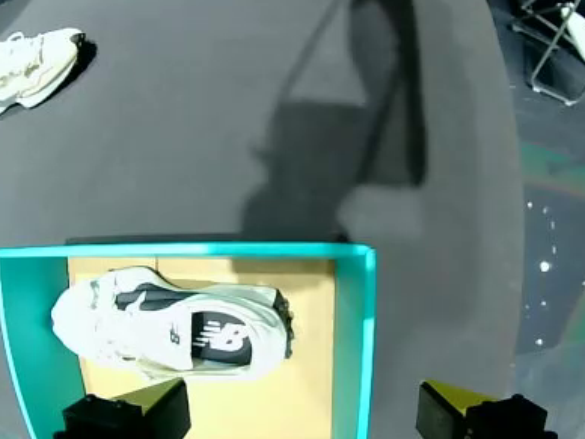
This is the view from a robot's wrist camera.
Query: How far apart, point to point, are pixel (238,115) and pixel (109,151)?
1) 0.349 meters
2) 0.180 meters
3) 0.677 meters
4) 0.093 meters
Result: 2) 0.180 meters
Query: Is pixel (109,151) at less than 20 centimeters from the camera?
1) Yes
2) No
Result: 2) No
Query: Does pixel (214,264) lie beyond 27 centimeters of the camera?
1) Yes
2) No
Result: 1) Yes
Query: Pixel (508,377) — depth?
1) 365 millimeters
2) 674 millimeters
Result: 1) 365 millimeters
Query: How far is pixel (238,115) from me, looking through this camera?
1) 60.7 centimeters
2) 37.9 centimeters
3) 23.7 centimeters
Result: 2) 37.9 centimeters
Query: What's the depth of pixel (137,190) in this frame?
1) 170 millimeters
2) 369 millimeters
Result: 2) 369 millimeters
